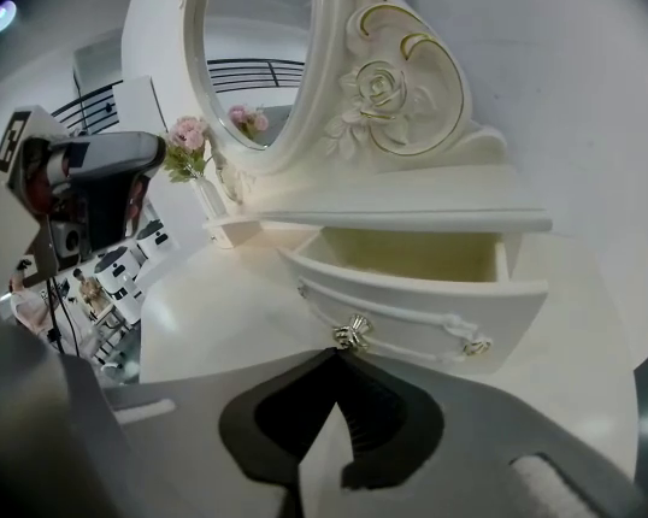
Between the spot at pixel (195, 312) and the spot at pixel (388, 146), the one lying at greater depth is the spot at pixel (195, 312).
Between the spot at pixel (217, 140) and the spot at pixel (336, 143), the one lying at greater depth is the spot at pixel (217, 140).
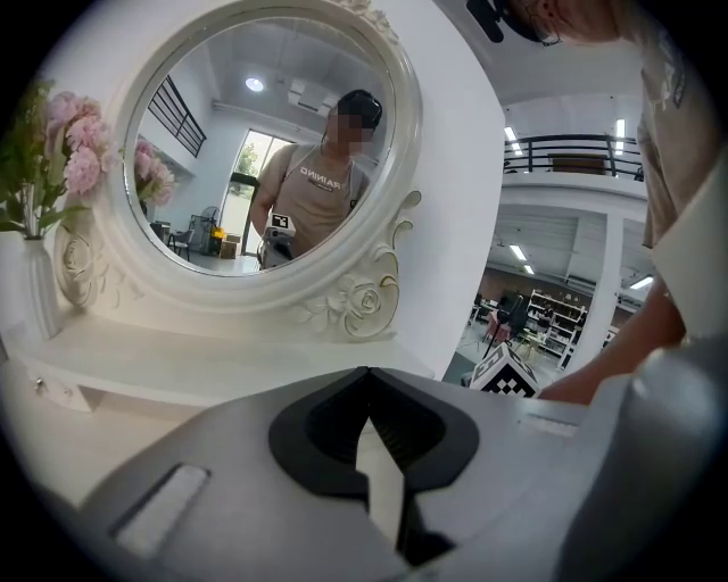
Between the spot at pixel (241, 316) and the spot at pixel (416, 364), the one lying at greater depth is the spot at pixel (416, 364).
Between the spot at pixel (479, 308) and the spot at pixel (296, 372), the one lying at greater depth is the spot at pixel (479, 308).
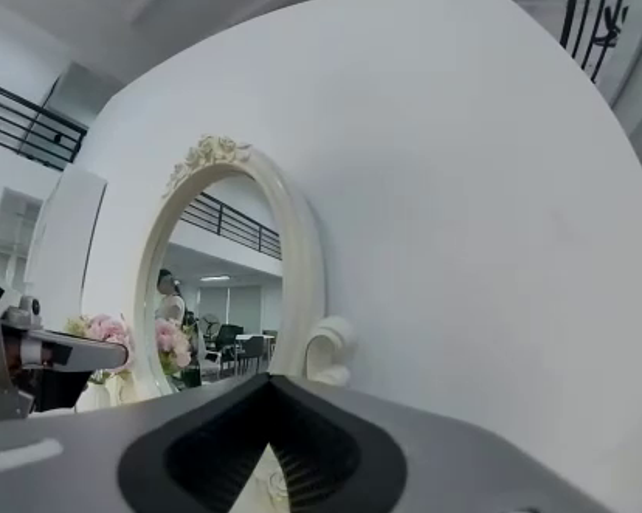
Between the spot at pixel (234, 92) and the spot at pixel (140, 312), the one lying at greater depth is the spot at pixel (234, 92).
Between the spot at pixel (238, 70) and the spot at pixel (171, 185), the one lying at greater depth is the spot at pixel (238, 70).
